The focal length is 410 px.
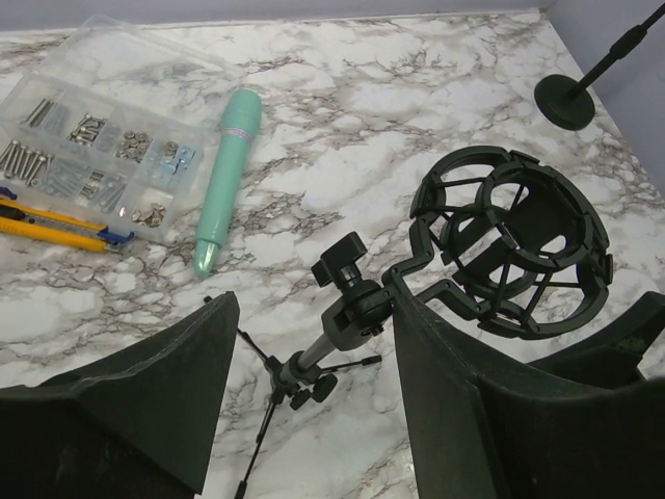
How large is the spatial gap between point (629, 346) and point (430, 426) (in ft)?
0.74

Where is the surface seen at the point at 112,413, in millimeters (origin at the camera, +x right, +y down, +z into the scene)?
(-37, 26, 66)

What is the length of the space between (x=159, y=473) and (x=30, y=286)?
40.7cm

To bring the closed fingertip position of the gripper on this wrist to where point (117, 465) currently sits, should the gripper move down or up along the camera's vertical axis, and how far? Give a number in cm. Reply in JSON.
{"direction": "down", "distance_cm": 1.7}

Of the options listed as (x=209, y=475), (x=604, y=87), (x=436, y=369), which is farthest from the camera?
(x=604, y=87)

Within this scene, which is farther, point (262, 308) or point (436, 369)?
point (262, 308)

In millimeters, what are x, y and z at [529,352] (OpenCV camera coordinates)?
(242, 122, 503)

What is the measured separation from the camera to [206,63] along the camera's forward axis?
54.3 cm

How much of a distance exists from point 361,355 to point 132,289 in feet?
0.83

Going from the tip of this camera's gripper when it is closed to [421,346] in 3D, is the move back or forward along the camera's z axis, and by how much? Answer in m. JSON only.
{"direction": "back", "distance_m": 0.043}

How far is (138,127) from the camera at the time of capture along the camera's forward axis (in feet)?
1.54

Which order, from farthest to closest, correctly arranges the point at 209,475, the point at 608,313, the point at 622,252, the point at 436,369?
the point at 622,252
the point at 608,313
the point at 209,475
the point at 436,369

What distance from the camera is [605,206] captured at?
63.1 cm

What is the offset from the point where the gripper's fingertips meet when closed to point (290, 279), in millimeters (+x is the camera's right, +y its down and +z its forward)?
(-45, 9, 314)

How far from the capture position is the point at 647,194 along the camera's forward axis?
664 mm

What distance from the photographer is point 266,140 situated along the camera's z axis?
20.56 inches

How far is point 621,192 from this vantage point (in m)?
0.65

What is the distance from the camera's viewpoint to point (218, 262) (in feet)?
1.48

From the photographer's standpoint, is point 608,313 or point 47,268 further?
point 608,313

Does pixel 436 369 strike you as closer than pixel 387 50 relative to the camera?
Yes

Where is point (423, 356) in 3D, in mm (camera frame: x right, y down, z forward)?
(23, 26, 105)

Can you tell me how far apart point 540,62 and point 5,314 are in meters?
0.86

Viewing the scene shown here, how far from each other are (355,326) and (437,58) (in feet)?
2.03

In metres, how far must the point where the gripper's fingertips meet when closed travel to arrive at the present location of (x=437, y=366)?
0.07

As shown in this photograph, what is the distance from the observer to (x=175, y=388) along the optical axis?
0.303 feet

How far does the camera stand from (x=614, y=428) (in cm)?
4.0

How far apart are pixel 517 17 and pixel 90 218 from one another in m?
0.80
